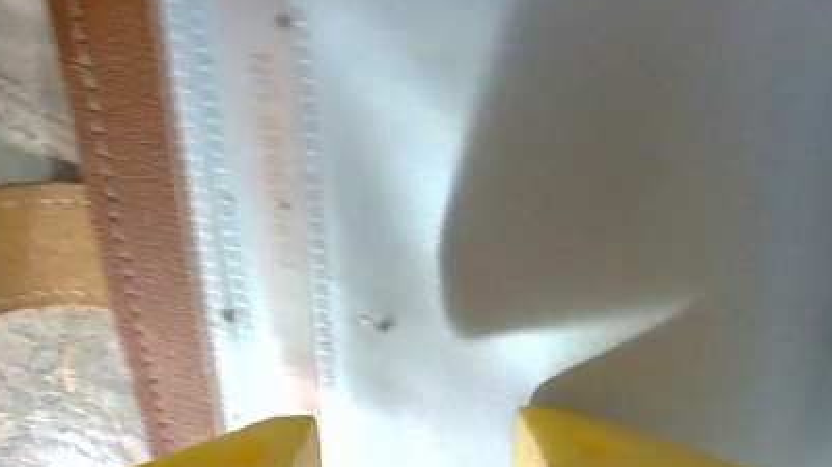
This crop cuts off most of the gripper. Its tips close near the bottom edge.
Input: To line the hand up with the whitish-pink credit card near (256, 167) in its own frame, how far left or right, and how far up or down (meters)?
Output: 0.019m to the left, 0.029m up.
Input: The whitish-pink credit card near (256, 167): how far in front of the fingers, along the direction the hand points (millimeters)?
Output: 15mm.
